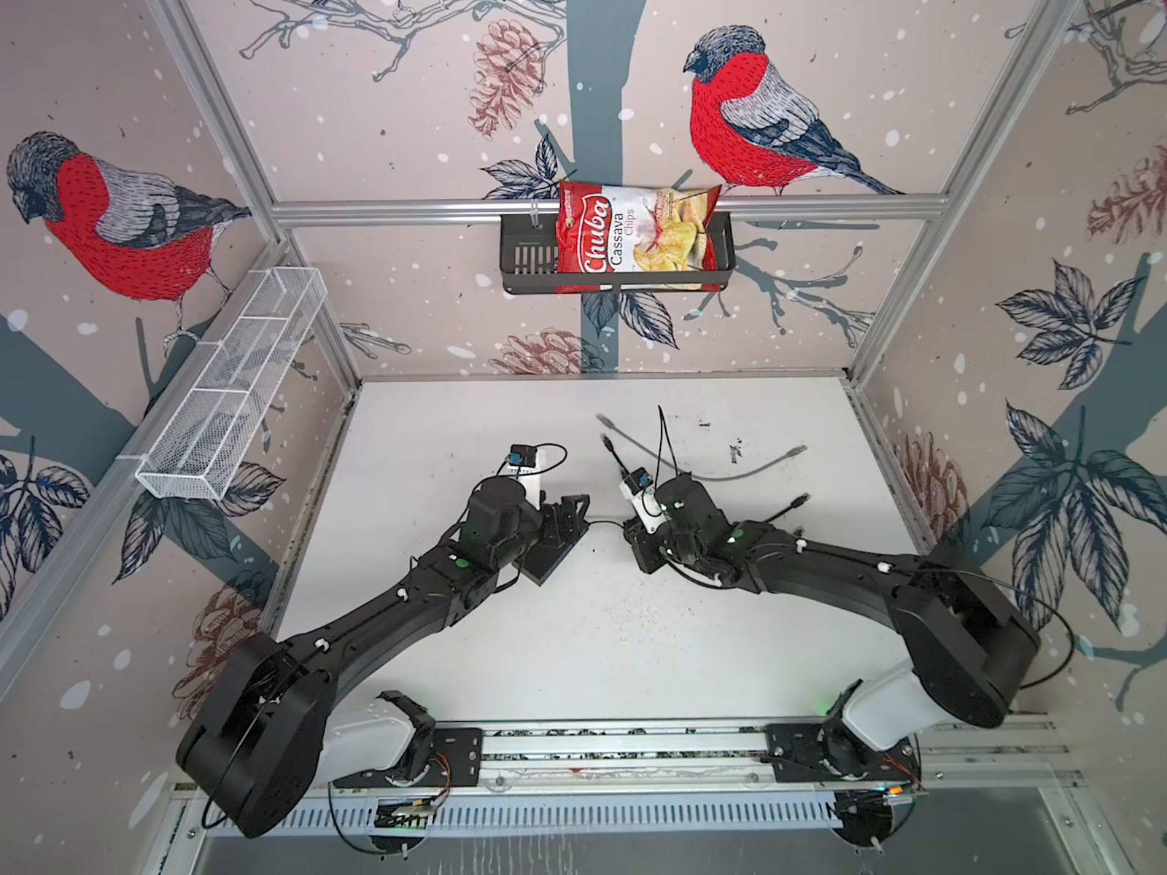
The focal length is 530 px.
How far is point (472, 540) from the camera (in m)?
0.65
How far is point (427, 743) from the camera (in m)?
0.67
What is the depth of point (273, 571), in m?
0.98
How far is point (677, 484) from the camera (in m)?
0.71
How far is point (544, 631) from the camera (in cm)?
86.4
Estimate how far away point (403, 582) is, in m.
0.57
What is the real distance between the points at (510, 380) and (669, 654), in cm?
72.3
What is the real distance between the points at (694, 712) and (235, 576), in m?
0.76
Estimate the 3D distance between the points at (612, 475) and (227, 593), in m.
0.69
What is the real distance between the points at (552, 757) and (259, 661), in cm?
48.4
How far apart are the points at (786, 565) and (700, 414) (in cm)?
62.0
